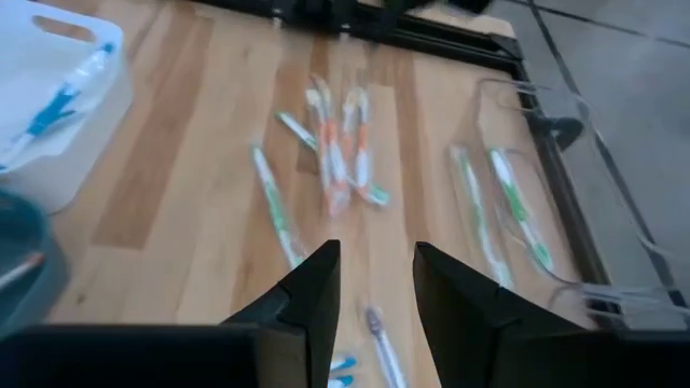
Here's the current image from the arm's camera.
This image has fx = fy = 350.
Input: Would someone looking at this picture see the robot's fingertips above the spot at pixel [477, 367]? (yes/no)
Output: yes
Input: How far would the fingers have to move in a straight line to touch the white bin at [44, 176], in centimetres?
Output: 31.1 centimetres
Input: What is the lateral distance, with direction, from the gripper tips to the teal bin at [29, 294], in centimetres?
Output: left by 22.7 centimetres
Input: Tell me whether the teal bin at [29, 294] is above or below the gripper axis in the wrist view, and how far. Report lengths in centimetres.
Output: down by 9.2 centimetres
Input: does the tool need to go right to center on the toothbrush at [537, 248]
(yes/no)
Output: yes
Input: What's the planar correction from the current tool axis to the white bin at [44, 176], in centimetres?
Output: left by 25.6 centimetres; down by 2.9 centimetres
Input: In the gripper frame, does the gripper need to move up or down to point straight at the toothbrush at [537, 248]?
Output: down
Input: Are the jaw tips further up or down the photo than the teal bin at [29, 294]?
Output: up
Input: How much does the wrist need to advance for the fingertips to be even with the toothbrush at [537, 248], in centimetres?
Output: 28.2 centimetres
